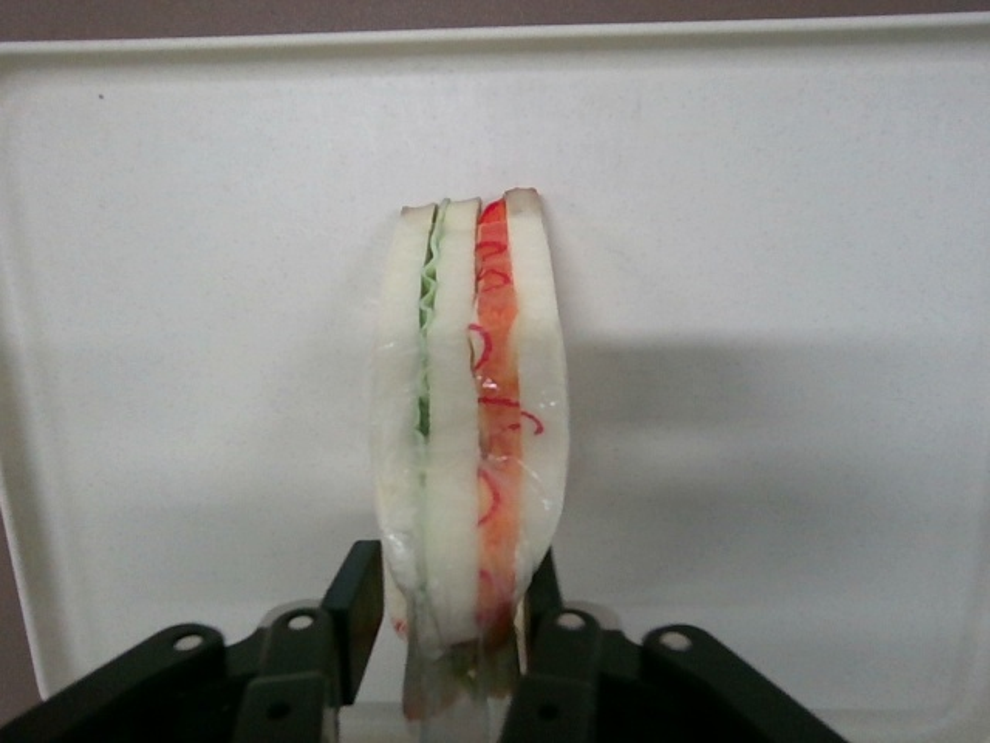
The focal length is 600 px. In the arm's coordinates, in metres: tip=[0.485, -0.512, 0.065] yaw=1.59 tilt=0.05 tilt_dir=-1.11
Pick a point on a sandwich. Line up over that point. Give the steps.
Sandwich: pixel (472, 401)
Spot straight below the gripper: (454, 571)
Error right in the picture ≈ 0.007 m
Error up in the picture ≈ 0.050 m
Picture right, in the arm's axes = (cos(yaw), sin(yaw)) = (cos(1.59), sin(1.59)) = (-0.019, 1.000)
Picture up, in the arm's axes = (-sin(yaw), cos(yaw)) = (-1.000, -0.019)
Move = error right · picture right + error up · picture up = 0.007 · (-0.019, 1.000) + 0.050 · (-1.000, -0.019) = (-0.050, 0.006) m
Target = tip + move = (0.485, -0.512) + (-0.050, 0.006) = (0.435, -0.506) m
Distance to move = √((-0.050)² + 0.006²) = 0.050 m
Lined up before moving (within 0.02 m)? 0.050 ≥ 0.02, so no
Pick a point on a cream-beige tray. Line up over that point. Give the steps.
Cream-beige tray: pixel (774, 234)
Spot straight below the gripper: (454, 571)
Error right in the picture ≈ 0.104 m
Error up in the picture ≈ 0.091 m
Picture right, in the arm's axes = (cos(yaw), sin(yaw)) = (cos(1.59), sin(1.59)) = (-0.019, 1.000)
Picture up, in the arm's axes = (-sin(yaw), cos(yaw)) = (-1.000, -0.019)
Move = error right · picture right + error up · picture up = 0.104 · (-0.019, 1.000) + 0.091 · (-1.000, -0.019) = (-0.093, 0.102) m
Target = tip + move = (0.485, -0.512) + (-0.093, 0.102) = (0.392, -0.410) m
Distance to move = √((-0.093)² + 0.102²) = 0.138 m
Lined up before moving (within 0.02 m)? 0.138 ≥ 0.02, so no
